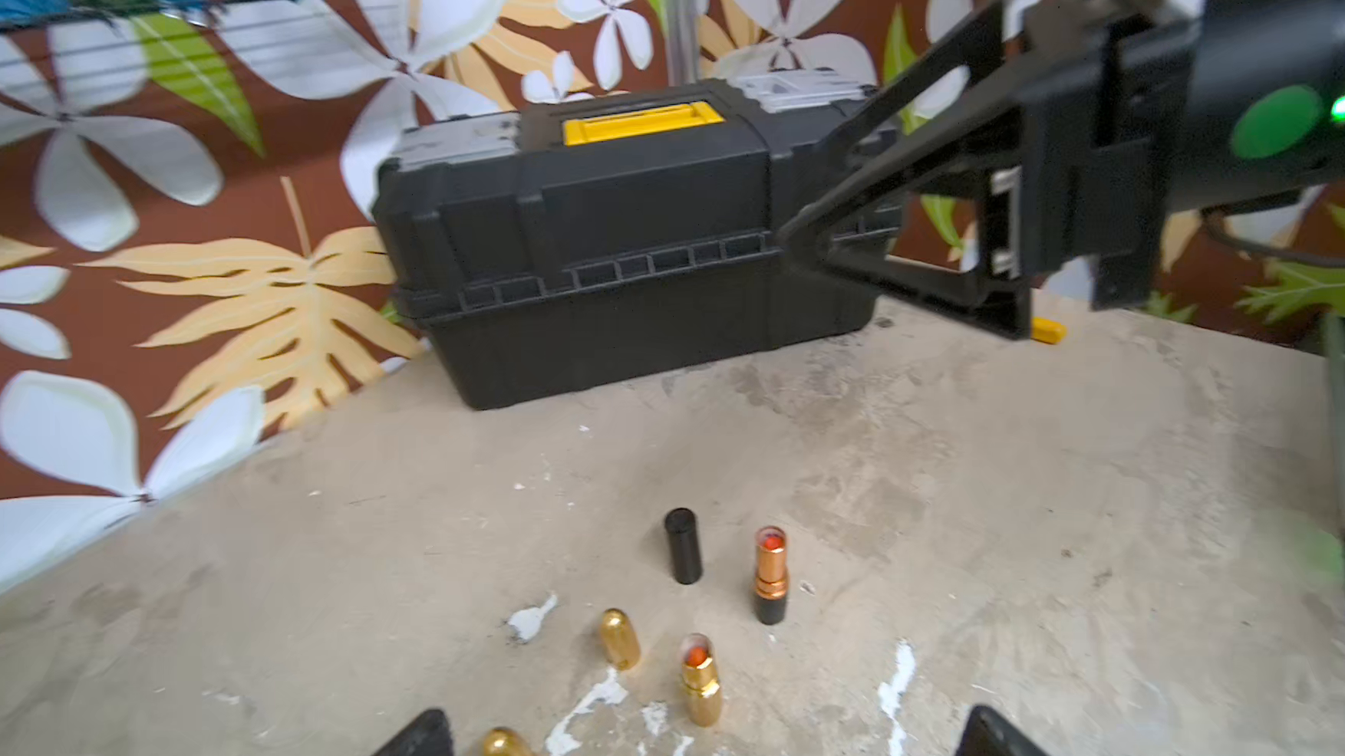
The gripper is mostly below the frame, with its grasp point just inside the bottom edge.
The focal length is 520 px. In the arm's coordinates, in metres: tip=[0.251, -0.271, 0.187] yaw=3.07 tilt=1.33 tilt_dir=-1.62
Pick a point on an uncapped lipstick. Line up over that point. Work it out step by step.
Uncapped lipstick: pixel (769, 574)
Where the gripper would land: below the image
Error right in the image ~ 0.020 m
Error up in the image ~ 0.127 m
Image right, in the arm's axes = (cos(yaw), sin(yaw)) = (cos(3.07), sin(3.07)) = (-0.997, 0.072)
Image up, in the arm's axes = (-sin(yaw), cos(yaw)) = (-0.072, -0.997)
Move = error right * image right + error up * image up = 0.020 * (-0.997, 0.072) + 0.127 * (-0.072, -0.997) = (-0.029, -0.125) m
Goal = tip + move = (0.251, -0.271) + (-0.029, -0.125) = (0.222, -0.396) m
Distance to move = sqrt((-0.029)**2 + (-0.125)**2) = 0.128 m
Already lined up (within 0.02 m)? 0.128 >= 0.02, so no
